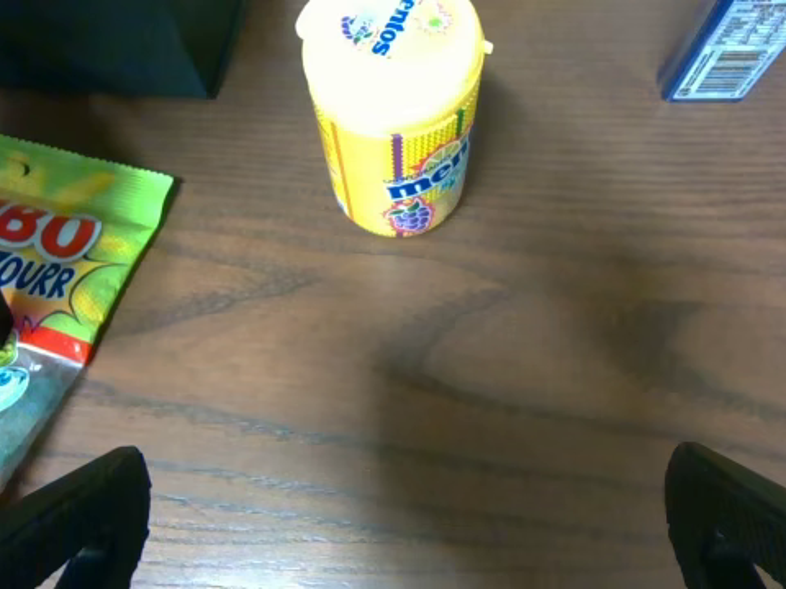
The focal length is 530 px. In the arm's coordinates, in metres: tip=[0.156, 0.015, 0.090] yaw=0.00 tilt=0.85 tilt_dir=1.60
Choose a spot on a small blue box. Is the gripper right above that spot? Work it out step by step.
Small blue box: at (739, 41)
Spot straight below the gripper: (407, 508)
Gap right in the image ≈ 0.137 m
Gap up in the image ≈ 0.178 m
Image right, in the arm's axes = (cos(yaw), sin(yaw)) = (cos(0.00), sin(0.00)) = (1.000, 0.000)
Image up, in the arm's axes = (-sin(yaw), cos(yaw)) = (0.000, 1.000)
Move = gap right * image right + gap up * image up = 0.137 * (1.000, 0.000) + 0.178 * (0.000, 1.000) = (0.137, 0.178) m
Target = tip + move = (0.156, 0.015) + (0.137, 0.178) = (0.293, 0.193) m
Distance to move = sqrt(0.137^2 + 0.178^2) = 0.225 m
Lined up (within 0.02 m)? 0.225 >= 0.02, so no
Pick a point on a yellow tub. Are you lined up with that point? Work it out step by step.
Yellow tub: at (395, 115)
Spot straight below the gripper: (407, 508)
Gap right in the image ≈ -0.003 m
Gap up in the image ≈ 0.104 m
Image right, in the arm's axes = (cos(yaw), sin(yaw)) = (cos(0.00), sin(0.00)) = (1.000, 0.000)
Image up, in the arm's axes = (-sin(yaw), cos(yaw)) = (0.000, 1.000)
Move = gap right * image right + gap up * image up = -0.003 * (1.000, 0.000) + 0.104 * (0.000, 1.000) = (-0.003, 0.104) m
Target = tip + move = (0.156, 0.015) + (-0.003, 0.104) = (0.153, 0.119) m
Distance to move = sqrt((-0.003)^2 + 0.104^2) = 0.104 m
Lined up (within 0.02 m)? 0.104 >= 0.02, so no
